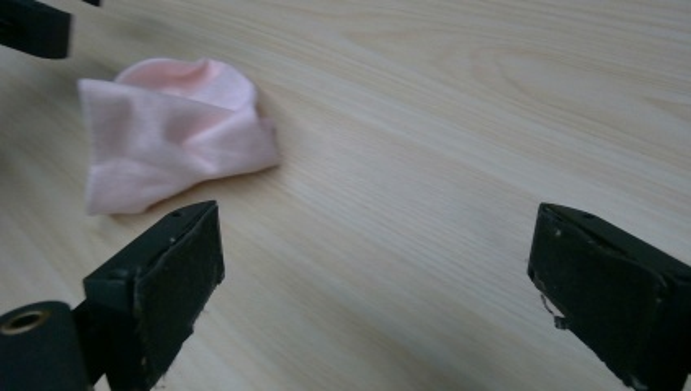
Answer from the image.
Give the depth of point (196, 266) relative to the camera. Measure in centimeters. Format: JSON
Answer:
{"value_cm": 7.9}
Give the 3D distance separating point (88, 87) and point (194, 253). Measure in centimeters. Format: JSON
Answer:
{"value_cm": 12.9}
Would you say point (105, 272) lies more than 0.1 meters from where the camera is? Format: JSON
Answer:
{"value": false}
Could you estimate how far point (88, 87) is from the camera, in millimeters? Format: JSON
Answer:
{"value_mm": 158}
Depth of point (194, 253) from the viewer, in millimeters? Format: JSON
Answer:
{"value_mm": 79}
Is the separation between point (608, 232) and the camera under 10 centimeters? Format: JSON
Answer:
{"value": true}
